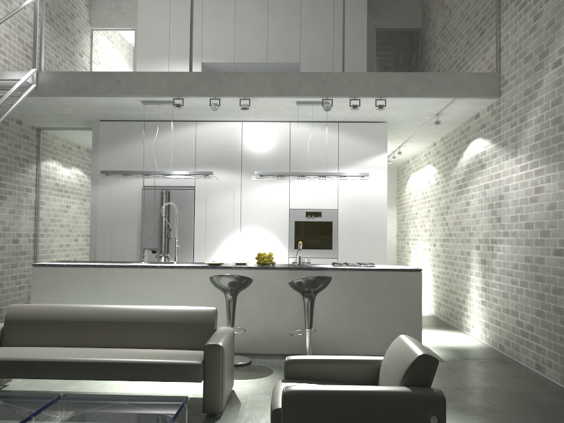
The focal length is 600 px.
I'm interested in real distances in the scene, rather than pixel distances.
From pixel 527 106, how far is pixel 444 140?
348 cm

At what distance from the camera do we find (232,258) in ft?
28.2

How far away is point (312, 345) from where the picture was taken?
664 centimetres

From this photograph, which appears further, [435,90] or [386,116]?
[386,116]

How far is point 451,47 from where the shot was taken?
9.36 metres

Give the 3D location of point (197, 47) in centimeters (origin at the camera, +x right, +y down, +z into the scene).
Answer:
(-154, -300, 1090)

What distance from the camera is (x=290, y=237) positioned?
8.59 metres

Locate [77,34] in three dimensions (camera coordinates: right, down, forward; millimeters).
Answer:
(-3808, -3298, 11098)

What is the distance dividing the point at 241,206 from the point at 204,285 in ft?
7.06

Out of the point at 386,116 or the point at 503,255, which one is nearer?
the point at 503,255

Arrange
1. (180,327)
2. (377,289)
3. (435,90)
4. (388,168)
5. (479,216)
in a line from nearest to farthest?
(180,327), (377,289), (435,90), (479,216), (388,168)

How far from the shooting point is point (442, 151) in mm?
9894

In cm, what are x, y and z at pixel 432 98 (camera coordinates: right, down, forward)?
(181, -136, 721)

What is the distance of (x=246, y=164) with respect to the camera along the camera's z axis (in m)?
8.65

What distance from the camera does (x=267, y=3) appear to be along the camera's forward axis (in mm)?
10914

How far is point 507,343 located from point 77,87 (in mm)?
5883

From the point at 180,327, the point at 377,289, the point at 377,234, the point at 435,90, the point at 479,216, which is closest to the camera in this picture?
the point at 180,327

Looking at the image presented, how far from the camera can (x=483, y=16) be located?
780 centimetres

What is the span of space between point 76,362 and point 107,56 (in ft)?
28.9

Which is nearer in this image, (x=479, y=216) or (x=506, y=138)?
(x=506, y=138)

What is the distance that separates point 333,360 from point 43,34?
18.7 ft

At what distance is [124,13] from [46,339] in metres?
8.52

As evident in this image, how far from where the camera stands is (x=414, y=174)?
1216cm
